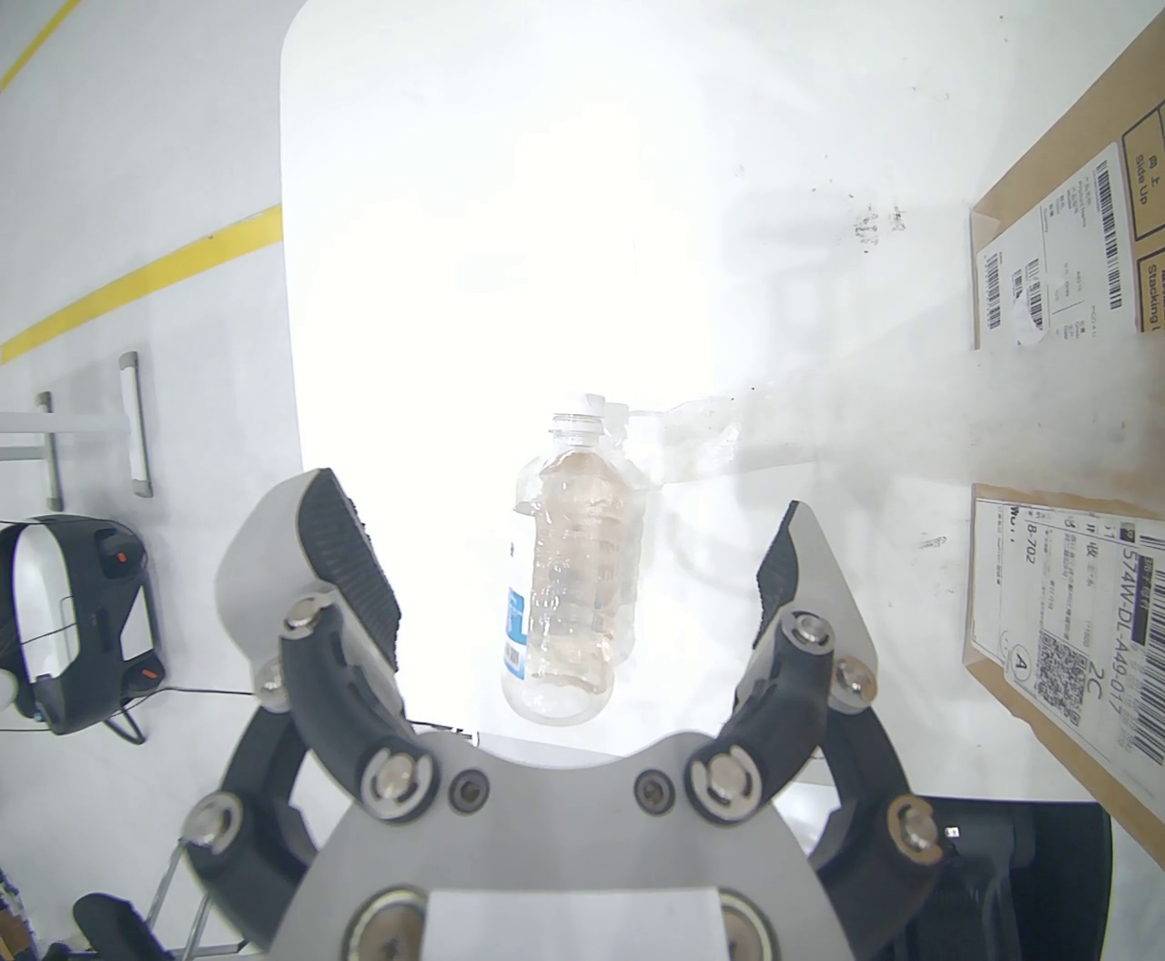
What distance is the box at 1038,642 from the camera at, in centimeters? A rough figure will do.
Around 15 cm.
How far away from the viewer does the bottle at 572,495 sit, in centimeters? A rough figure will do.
Close to 28 cm.
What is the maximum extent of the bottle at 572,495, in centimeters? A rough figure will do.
Roughly 19 cm.
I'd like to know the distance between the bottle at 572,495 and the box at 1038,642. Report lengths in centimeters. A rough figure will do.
About 23 cm, straight-line.
